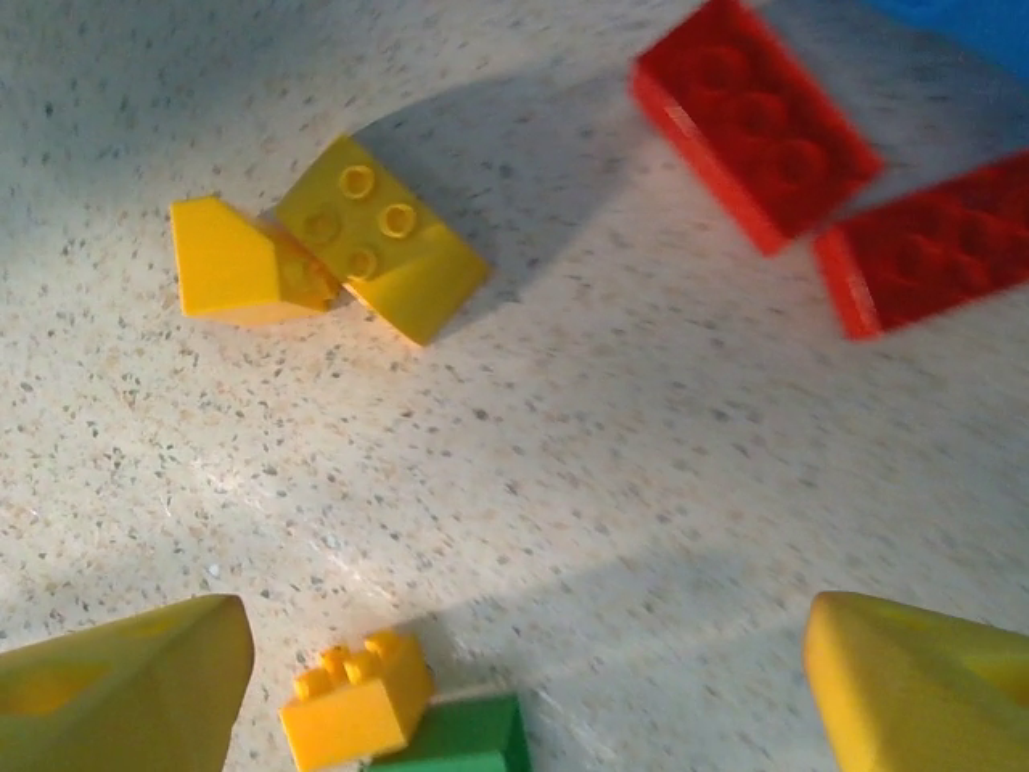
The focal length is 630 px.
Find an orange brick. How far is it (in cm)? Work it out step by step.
Pixel: (357, 700)
Endpoints: (284, 727), (431, 676)
Size in the image = sqrt((431 - 284)^2 + (727 - 676)^2) = 156 px
Physical size ≈ 4.3 cm
Distance from the camera = focal length * physical size / size in the image = 630 * 4.3 / 156 = 17.4 cm
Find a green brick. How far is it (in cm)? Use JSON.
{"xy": [467, 743], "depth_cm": 16.9}
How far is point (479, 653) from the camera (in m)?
0.194
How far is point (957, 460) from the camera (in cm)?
17.8
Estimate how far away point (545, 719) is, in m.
0.192
